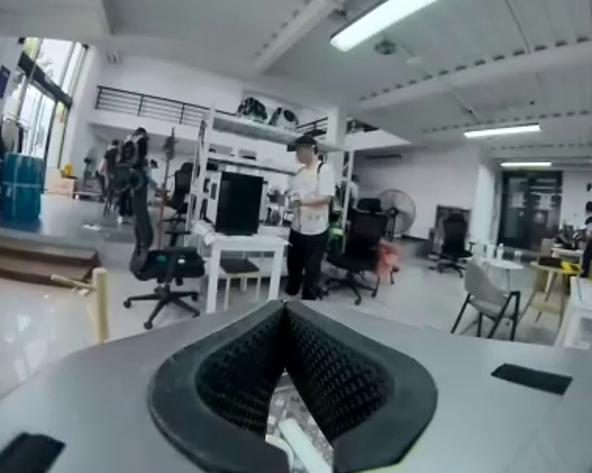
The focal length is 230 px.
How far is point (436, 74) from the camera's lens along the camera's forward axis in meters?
2.29

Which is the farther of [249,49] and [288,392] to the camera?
[249,49]

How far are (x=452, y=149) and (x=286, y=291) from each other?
16.845ft

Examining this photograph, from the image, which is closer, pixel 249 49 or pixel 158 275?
pixel 158 275

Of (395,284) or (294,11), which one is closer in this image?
(294,11)

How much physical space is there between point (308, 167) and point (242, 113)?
1163 millimetres

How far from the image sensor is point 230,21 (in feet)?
5.60

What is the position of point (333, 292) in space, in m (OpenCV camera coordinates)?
(0.433, 0.657, 2.771)

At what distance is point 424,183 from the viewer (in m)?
5.26

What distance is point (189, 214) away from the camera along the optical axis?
8.387 feet

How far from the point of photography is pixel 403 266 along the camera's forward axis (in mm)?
4354

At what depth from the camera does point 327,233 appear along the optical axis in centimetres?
216.9

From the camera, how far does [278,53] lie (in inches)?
81.27

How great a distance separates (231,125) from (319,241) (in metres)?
1.54

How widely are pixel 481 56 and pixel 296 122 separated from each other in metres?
2.36

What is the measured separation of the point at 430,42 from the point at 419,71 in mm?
582

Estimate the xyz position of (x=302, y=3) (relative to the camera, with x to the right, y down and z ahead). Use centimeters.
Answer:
(9.9, -202.0, 145.2)

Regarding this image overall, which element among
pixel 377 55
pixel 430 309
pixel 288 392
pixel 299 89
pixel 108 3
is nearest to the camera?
pixel 288 392

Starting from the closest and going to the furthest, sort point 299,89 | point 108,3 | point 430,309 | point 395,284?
1. point 108,3
2. point 430,309
3. point 299,89
4. point 395,284

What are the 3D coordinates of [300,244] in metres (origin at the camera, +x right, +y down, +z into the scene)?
(0.044, 0.073, 2.185)

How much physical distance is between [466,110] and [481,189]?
254.8cm

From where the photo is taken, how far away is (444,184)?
196.92 inches

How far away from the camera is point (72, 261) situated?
1786mm
